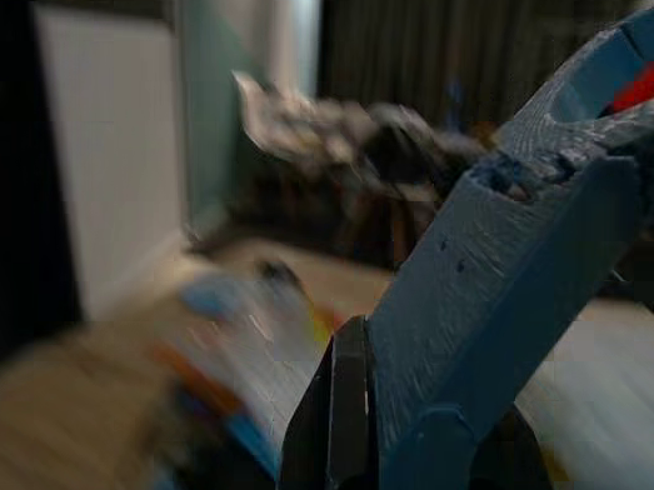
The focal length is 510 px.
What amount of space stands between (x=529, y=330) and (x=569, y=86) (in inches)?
1.58

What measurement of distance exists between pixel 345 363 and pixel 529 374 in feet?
0.10

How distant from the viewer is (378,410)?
7.1 centimetres

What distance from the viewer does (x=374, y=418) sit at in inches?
2.82

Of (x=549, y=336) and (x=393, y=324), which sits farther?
(x=393, y=324)

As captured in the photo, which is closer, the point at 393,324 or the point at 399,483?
the point at 399,483

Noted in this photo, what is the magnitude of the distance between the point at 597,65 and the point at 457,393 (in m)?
0.05

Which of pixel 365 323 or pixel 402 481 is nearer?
pixel 402 481

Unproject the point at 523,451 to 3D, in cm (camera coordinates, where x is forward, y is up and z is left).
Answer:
(6.6, -2.8, -2.6)

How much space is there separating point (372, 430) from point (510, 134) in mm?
49

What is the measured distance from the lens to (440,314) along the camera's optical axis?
68 millimetres

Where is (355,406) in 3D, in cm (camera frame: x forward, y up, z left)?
(7.1, -2.3, -0.4)

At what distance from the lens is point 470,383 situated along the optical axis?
0.06 m

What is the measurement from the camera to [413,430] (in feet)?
0.20

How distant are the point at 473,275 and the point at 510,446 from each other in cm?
2.4

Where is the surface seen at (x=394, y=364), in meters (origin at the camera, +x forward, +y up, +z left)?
(0.074, -0.017, -0.010)

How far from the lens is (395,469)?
62mm

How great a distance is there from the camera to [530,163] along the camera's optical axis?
2.58 inches

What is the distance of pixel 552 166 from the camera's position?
0.201 ft

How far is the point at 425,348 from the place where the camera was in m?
0.07
